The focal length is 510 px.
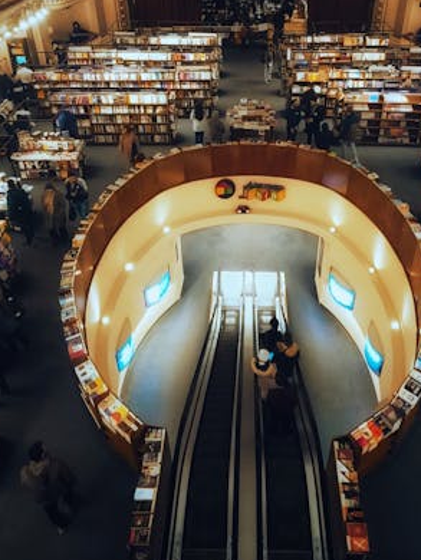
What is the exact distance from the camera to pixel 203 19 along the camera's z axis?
59.6 feet

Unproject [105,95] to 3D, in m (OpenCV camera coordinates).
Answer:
(-2.59, -4.57, 12.14)

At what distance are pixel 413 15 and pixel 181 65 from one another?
9.01 metres

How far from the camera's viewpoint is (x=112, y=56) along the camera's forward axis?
1380 cm

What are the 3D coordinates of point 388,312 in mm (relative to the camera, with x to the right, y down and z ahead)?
(3217, 528, 9296)

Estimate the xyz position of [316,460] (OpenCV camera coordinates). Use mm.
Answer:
(1426, 2291, 7270)

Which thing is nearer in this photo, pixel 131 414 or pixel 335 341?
pixel 131 414

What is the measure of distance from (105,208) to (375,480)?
19.0 ft

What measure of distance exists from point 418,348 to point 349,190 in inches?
160

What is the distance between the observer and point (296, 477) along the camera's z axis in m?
7.41

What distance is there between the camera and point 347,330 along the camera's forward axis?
445 inches

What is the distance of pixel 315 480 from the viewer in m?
7.05

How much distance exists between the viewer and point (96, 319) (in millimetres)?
8776

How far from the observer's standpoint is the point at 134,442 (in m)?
6.43

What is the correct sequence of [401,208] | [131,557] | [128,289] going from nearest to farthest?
[131,557] < [401,208] < [128,289]

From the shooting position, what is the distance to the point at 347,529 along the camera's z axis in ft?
18.2

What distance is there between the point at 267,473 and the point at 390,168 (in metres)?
7.38

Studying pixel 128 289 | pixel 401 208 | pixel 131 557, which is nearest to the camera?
pixel 131 557

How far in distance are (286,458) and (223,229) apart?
7.26 meters

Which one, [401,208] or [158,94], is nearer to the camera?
[401,208]

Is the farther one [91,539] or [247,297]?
[247,297]

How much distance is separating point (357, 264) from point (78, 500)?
6305mm

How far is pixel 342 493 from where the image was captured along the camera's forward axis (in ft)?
19.1
